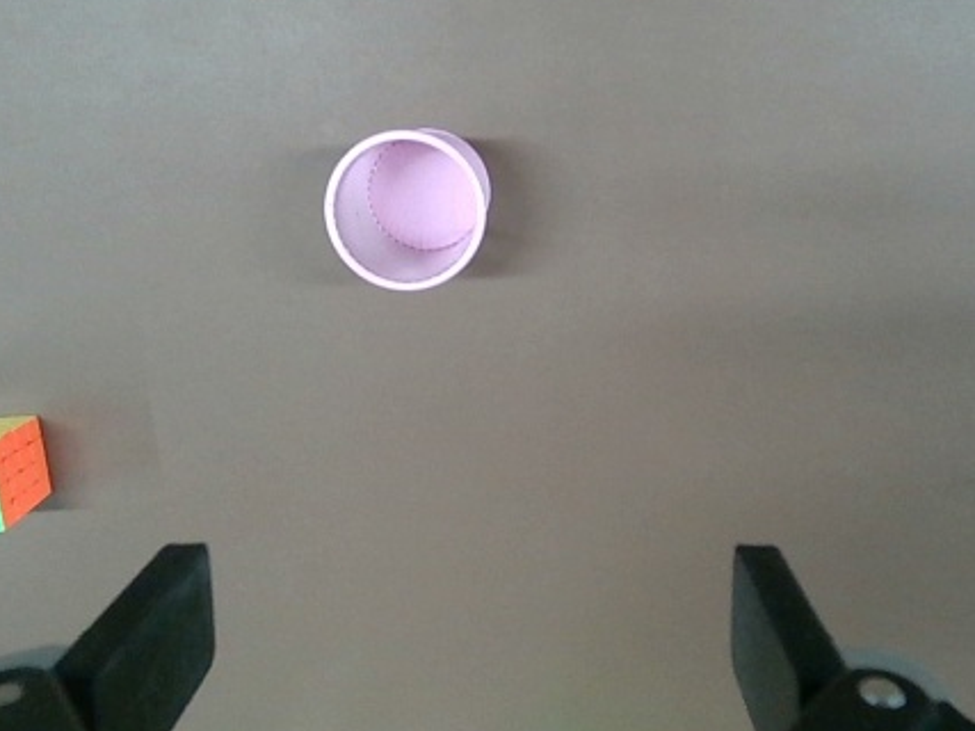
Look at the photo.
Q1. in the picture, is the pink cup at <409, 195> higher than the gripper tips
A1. Yes.

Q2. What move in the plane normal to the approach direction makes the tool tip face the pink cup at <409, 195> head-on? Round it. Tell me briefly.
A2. You'd go 7 cm to the left and 7 cm up.

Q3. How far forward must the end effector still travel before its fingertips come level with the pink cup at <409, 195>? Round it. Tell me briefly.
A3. Looks like 42 cm.

